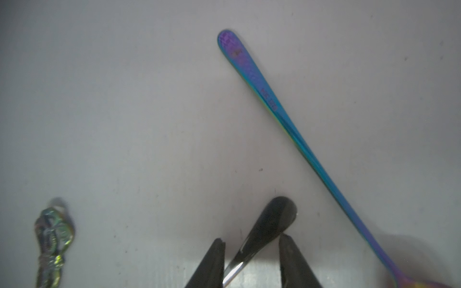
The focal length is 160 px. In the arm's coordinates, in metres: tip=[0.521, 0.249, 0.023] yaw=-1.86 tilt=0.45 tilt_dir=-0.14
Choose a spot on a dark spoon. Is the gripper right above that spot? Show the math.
Dark spoon: pixel (271, 219)
Spot straight below the gripper: (243, 235)
Offset right in the picture ≈ 0.017 m
Offset up in the picture ≈ 0.012 m
Picture right, in the arm's axes = (cos(yaw), sin(yaw)) = (cos(-1.86), sin(-1.86)) = (-0.285, -0.958)
Picture up, in the arm's axes = (-sin(yaw), cos(yaw)) = (0.958, -0.285)
Move = offset right · picture right + offset up · picture up = 0.017 · (-0.285, -0.958) + 0.012 · (0.958, -0.285) = (0.007, -0.020) m
Target = tip + move = (0.521, 0.249) + (0.007, -0.020) = (0.528, 0.229) m
Distance to move = √(0.007² + (-0.020)²) = 0.021 m
Lined up (within 0.02 m)? 0.021 ≥ 0.02, so no
